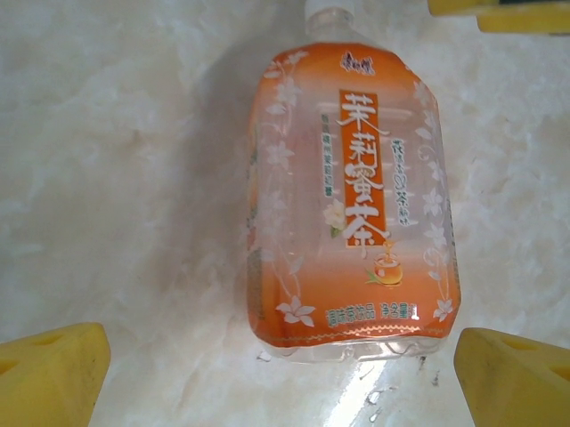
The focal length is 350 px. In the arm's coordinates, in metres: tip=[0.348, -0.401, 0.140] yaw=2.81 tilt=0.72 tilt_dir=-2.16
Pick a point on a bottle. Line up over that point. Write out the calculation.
Bottle: at (353, 277)
Where the gripper would land: (252, 327)
Gap right in the image ~ 0.038 m
Gap up in the image ~ 0.021 m
Image right, in the arm's axes = (cos(yaw), sin(yaw)) = (cos(2.81), sin(2.81)) = (-0.946, 0.326)
Image up, in the arm's axes = (-sin(yaw), cos(yaw)) = (-0.326, -0.946)
Move = gap right * image right + gap up * image up = 0.038 * (-0.946, 0.326) + 0.021 * (-0.326, -0.946) = (-0.043, -0.007) m
New position = tip + move = (0.348, -0.401) + (-0.043, -0.007) = (0.305, -0.408) m
Distance to move = sqrt((-0.043)**2 + (-0.007)**2) = 0.044 m
Lined up before moving (within 0.02 m)? 0.044 >= 0.02, so no
